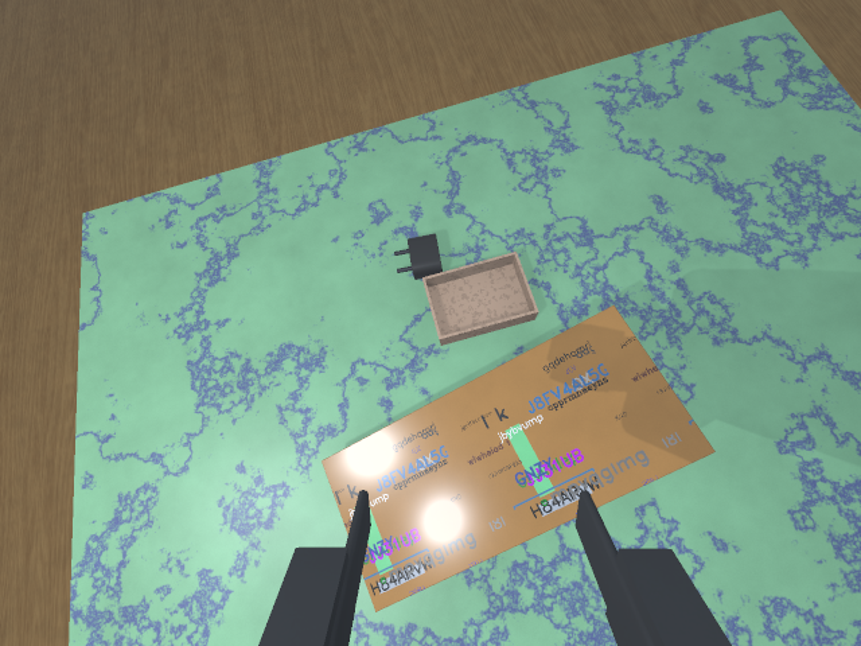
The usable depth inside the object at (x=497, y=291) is 0.020m.
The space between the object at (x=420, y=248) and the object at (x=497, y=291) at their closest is 0.004m.
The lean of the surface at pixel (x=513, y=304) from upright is 90°.
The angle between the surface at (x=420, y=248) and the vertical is 90°.
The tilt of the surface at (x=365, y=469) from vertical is 80°.
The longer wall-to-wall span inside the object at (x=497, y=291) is 0.086m.
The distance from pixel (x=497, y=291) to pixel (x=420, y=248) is 0.084m.
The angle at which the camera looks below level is 71°.
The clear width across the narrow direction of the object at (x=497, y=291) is 0.057m.
